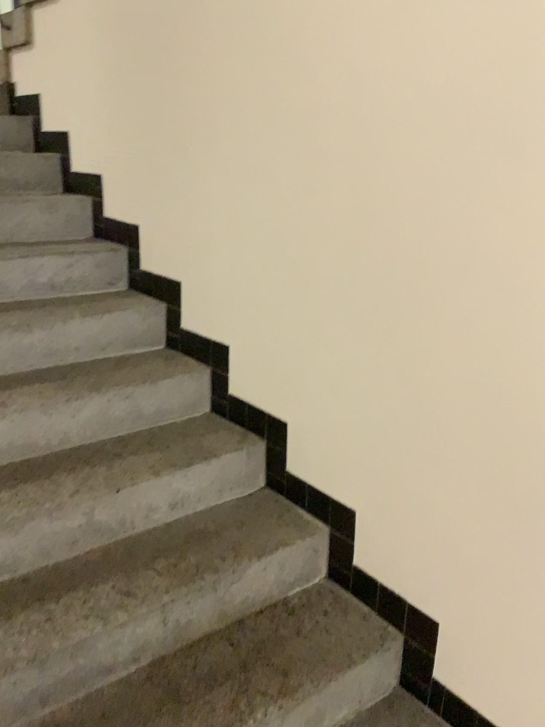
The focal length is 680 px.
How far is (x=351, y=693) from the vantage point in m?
1.70

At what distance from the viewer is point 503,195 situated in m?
1.35

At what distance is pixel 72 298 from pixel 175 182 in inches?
22.1

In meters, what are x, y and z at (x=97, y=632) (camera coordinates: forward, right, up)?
(1.55, -0.39, -0.60)

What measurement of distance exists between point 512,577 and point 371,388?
0.54 metres

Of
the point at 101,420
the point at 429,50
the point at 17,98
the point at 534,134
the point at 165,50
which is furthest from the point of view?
the point at 17,98

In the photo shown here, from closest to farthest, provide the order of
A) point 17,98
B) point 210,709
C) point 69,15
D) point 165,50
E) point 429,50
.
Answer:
point 429,50 → point 210,709 → point 165,50 → point 69,15 → point 17,98

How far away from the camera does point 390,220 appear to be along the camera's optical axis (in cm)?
160

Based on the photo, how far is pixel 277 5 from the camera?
69.6 inches

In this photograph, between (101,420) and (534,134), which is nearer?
(534,134)

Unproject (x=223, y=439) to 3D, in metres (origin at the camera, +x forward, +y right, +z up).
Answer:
(2.15, -0.15, -0.24)

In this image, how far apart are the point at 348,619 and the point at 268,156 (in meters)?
1.28

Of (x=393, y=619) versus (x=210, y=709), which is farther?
(x=393, y=619)

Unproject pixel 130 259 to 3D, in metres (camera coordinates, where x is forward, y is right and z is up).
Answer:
(2.65, -0.55, 0.40)

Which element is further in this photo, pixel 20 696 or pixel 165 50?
pixel 165 50

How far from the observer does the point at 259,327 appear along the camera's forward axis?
2.06 meters

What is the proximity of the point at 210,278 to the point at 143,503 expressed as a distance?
759 mm

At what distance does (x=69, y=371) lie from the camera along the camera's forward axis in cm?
225

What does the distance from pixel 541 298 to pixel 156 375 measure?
129cm

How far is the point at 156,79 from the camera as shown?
7.52 feet

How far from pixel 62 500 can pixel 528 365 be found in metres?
1.17

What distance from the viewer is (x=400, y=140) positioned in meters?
1.53

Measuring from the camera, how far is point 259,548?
72.8 inches
